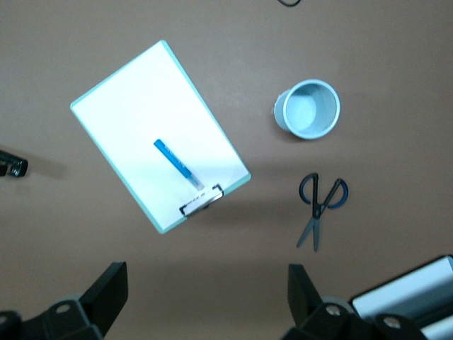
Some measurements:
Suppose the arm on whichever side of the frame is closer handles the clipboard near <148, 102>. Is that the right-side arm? no
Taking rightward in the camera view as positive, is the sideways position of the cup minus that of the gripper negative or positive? positive
